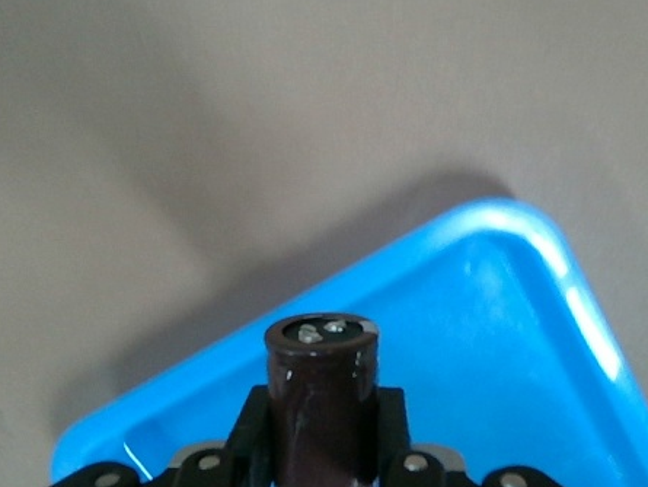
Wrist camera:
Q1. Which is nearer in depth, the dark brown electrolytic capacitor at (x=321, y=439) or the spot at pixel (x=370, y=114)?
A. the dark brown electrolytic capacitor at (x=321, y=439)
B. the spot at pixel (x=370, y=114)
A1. A. the dark brown electrolytic capacitor at (x=321, y=439)

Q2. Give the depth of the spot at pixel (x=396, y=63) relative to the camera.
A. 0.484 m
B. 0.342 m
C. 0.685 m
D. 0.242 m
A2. D. 0.242 m

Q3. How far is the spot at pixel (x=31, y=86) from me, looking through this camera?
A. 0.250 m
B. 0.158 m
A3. A. 0.250 m

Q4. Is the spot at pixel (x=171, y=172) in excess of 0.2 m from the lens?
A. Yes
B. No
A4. A. Yes

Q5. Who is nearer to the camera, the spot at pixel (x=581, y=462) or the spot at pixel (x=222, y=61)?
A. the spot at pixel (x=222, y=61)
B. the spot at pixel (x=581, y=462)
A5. A. the spot at pixel (x=222, y=61)

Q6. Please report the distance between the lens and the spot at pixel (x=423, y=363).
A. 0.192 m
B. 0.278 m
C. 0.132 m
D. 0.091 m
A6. B. 0.278 m

